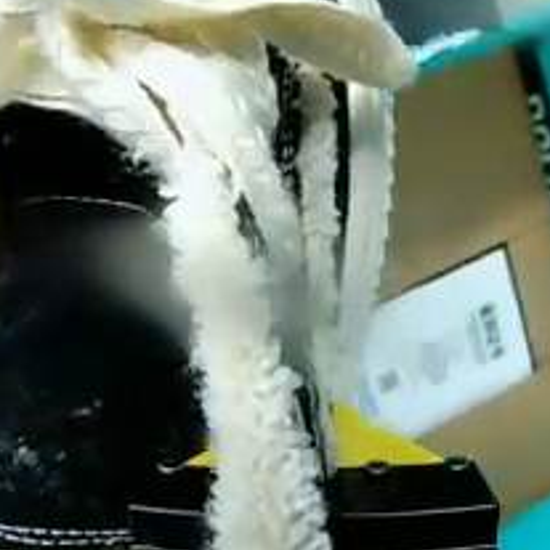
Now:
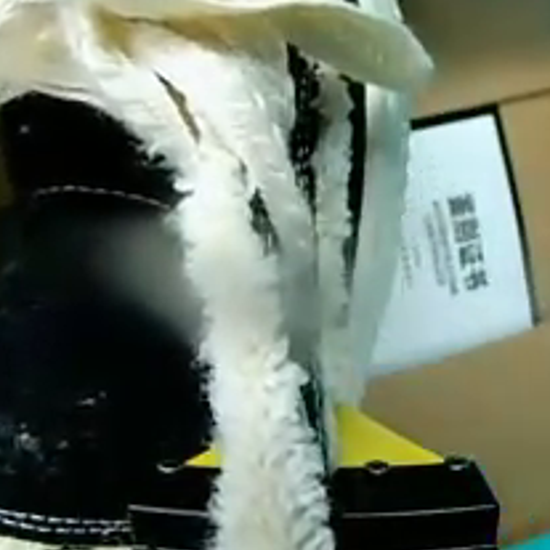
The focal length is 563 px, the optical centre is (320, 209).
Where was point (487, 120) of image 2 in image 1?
[499, 253]
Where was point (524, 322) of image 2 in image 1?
[527, 370]
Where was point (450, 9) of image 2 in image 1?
[473, 182]
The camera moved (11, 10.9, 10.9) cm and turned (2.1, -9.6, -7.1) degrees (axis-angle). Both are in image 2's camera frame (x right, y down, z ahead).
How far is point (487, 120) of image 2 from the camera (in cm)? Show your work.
Match in image 1: (499, 253)
Lens distortion: too large to triangulate
Depth ~ 26.1 cm
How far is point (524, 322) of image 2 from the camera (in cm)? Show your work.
Match in image 1: (527, 370)
Lens distortion: too large to triangulate
Depth ~ 26.7 cm
